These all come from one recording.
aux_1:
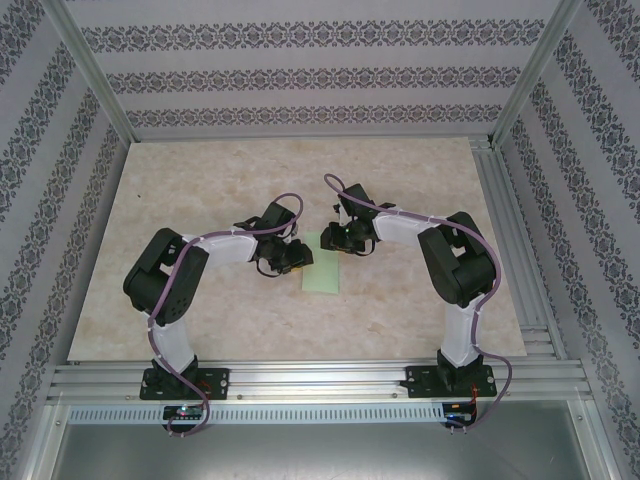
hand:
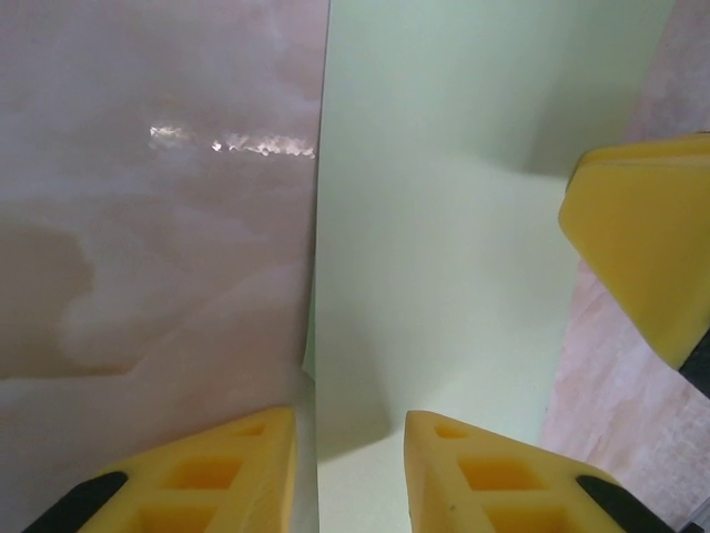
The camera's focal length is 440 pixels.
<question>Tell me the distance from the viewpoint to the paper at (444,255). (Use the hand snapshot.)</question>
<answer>The camera is 10.4 cm from the paper at (444,255).</answer>
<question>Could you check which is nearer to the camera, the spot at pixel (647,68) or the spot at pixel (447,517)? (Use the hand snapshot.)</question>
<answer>The spot at pixel (447,517) is closer to the camera.</answer>
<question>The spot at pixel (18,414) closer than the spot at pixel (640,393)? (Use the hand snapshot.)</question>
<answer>yes</answer>
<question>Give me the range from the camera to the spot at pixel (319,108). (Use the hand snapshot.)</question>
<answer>7.5 cm, roughly.</answer>
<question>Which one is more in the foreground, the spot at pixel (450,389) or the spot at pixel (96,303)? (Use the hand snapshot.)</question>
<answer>The spot at pixel (96,303) is in front.</answer>
